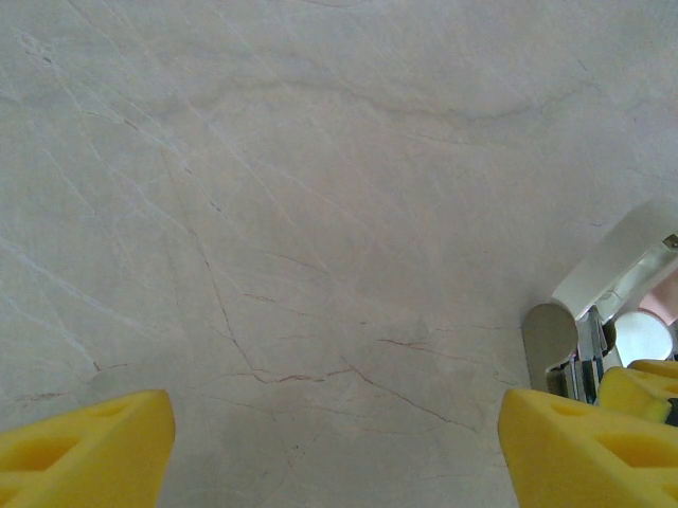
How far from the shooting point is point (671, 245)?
151mm

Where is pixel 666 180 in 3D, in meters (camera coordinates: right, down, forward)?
(0.224, -0.050, 0.276)

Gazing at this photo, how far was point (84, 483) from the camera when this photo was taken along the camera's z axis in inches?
2.43

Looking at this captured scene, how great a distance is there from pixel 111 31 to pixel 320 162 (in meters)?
0.088

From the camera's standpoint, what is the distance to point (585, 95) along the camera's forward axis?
0.861 feet

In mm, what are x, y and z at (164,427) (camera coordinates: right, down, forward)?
(-36, 37, 89)

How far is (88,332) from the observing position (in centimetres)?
12.1

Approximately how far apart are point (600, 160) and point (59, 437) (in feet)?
0.952

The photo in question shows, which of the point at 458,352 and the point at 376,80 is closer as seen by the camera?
the point at 458,352

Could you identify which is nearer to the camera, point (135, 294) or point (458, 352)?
point (135, 294)

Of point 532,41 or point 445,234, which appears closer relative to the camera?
point 445,234

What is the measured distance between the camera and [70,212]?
0.127 m

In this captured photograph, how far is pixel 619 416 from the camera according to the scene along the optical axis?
0.075m

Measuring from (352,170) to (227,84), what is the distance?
0.195 feet

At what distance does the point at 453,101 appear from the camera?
8.29 inches

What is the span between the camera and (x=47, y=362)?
11.5cm

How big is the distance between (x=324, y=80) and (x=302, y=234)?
0.072 meters

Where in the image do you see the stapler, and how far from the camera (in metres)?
(610, 277), 0.160 metres
